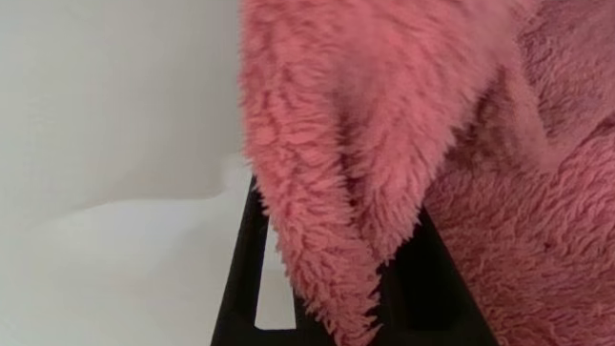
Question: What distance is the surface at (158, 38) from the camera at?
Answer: Approx. 22cm

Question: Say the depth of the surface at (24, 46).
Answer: Approx. 23cm

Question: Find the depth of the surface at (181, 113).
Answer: Approx. 22cm

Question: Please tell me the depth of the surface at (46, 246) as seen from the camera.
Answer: Approx. 22cm

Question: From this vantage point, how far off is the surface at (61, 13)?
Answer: Approx. 23cm

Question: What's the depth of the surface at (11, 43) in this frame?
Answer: Approx. 23cm

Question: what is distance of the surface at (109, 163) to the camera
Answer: Approx. 22cm

